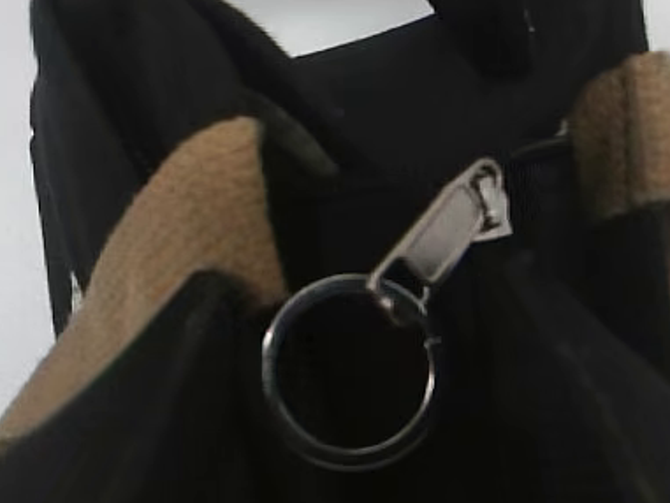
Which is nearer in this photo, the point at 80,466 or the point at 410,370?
the point at 80,466

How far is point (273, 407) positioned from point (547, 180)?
0.189 feet

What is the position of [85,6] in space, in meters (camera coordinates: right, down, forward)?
(-0.041, -0.040, 0.141)

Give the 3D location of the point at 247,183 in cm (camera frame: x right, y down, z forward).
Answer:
(-1.2, -0.9, 12.0)

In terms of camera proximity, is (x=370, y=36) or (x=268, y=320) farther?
(x=370, y=36)

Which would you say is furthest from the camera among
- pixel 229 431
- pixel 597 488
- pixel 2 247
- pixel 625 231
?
pixel 2 247

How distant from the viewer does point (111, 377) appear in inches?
3.62

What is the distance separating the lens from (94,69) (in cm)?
15.0

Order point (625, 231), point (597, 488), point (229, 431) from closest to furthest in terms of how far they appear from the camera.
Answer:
point (597, 488)
point (229, 431)
point (625, 231)

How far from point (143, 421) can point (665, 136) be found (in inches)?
3.54

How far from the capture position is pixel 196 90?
0.419 ft

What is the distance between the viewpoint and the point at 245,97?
0.404 ft

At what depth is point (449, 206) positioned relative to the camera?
0.126 m

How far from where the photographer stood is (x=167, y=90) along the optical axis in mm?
135

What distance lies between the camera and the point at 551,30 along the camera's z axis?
0.162m

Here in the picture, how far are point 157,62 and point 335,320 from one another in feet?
0.164

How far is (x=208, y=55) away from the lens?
126mm

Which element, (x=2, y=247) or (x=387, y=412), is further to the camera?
(x=2, y=247)

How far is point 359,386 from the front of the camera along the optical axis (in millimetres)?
127

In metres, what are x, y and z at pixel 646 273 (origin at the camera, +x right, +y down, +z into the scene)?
(0.050, 0.004, 0.137)

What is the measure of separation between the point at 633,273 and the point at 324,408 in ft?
0.179

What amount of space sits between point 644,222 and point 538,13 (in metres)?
0.058

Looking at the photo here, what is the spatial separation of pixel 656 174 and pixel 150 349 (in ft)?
0.264
